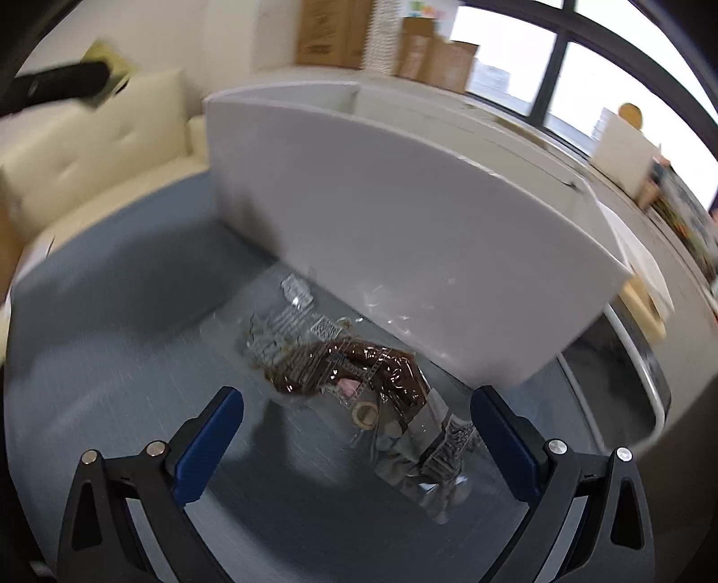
Tell me the distance from the camera to the spot at (347, 291).
18.1 cm.
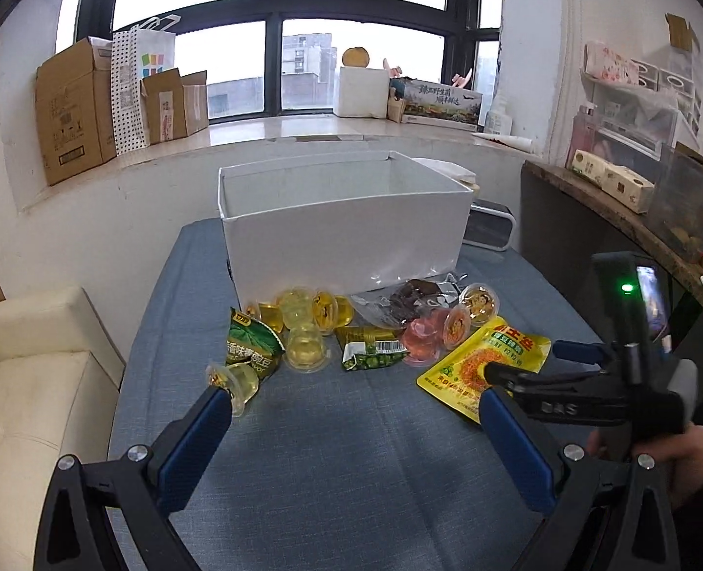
Tell me the distance from the camera to the spot at (347, 194).
49.1 cm.
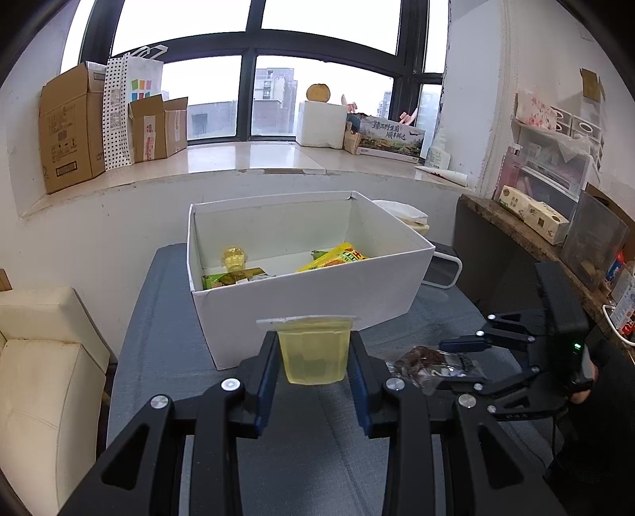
Tell me the distance from the camera to the spot at (230, 417).
6.6 cm.
